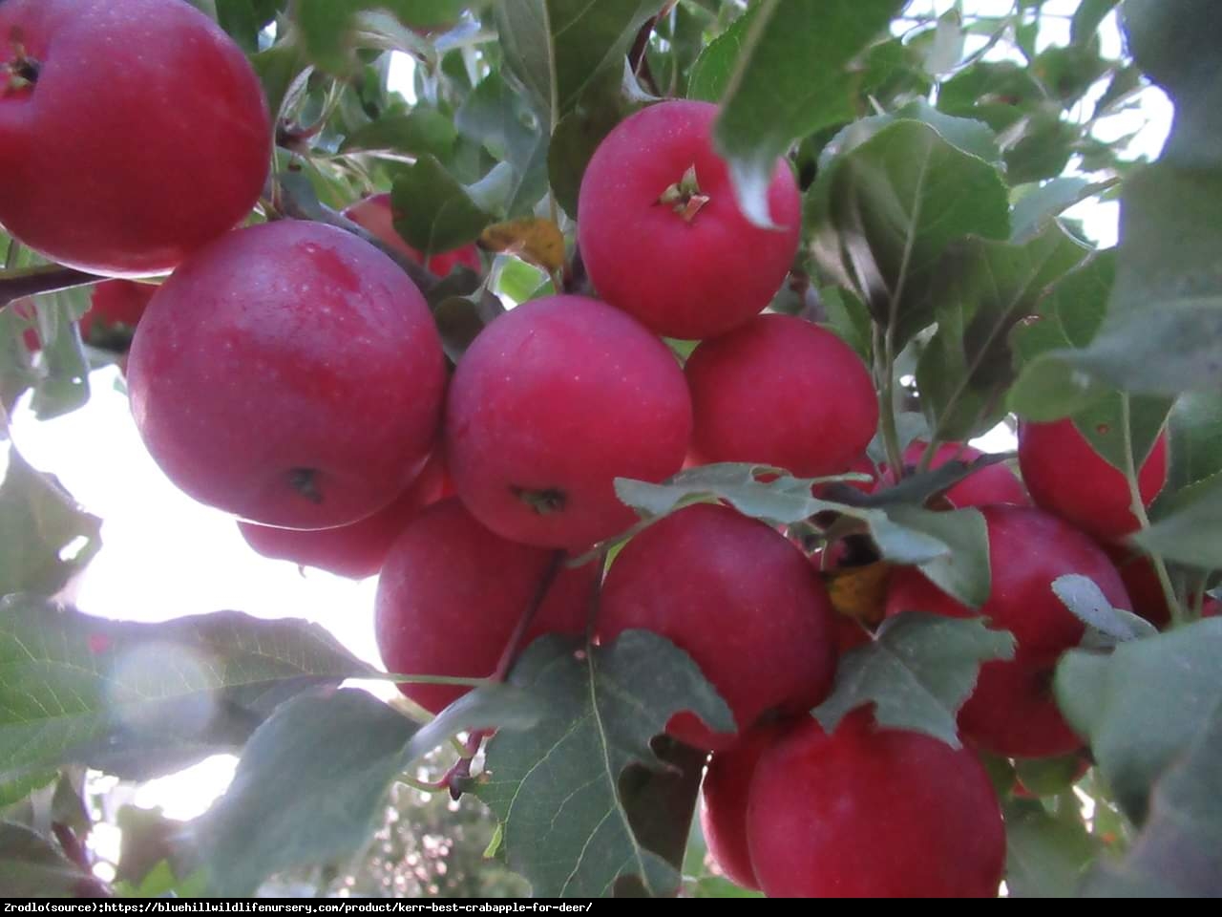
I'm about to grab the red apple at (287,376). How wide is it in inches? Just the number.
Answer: 1.9
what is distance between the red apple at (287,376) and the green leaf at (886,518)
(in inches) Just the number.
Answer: 3.7
